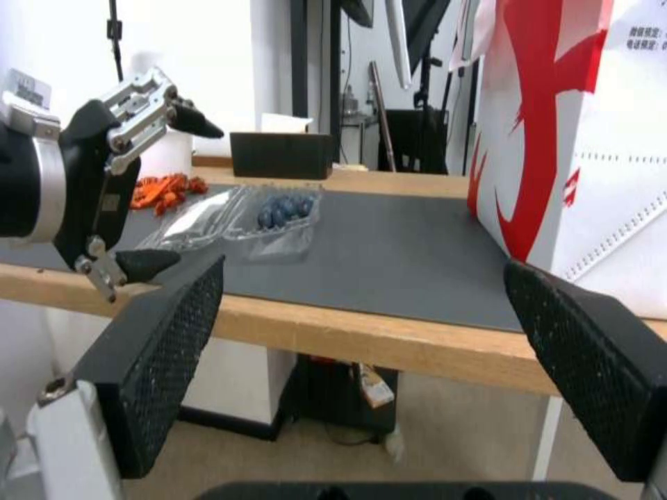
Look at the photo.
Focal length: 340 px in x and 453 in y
I want to know how far point (x=505, y=222) is from the camera. In cm, please. 36 cm
How far away does point (x=259, y=380) sit from the point where this was shot in cm? 118 cm
Which has the larger distance to the camera, point (x=263, y=464) or point (x=69, y=359)? Point (x=69, y=359)
